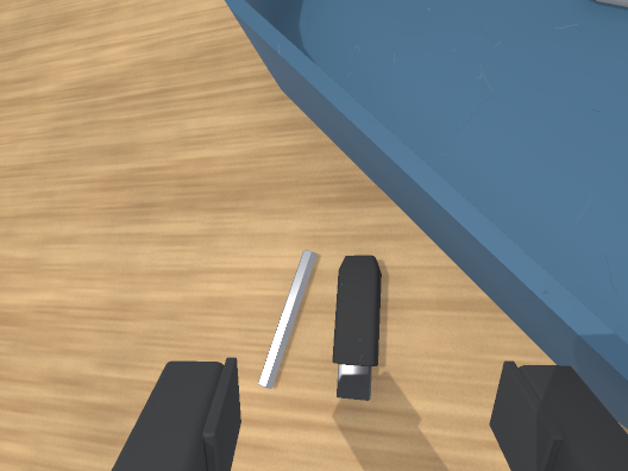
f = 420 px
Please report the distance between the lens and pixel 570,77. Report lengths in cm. around 16.5 cm
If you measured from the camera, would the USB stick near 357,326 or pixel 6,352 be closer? the USB stick near 357,326
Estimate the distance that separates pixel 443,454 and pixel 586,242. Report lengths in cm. around 9.0 cm
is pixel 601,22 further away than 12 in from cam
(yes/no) no
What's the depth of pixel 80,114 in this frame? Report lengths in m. around 0.259 m
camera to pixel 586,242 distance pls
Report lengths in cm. around 14.5 cm
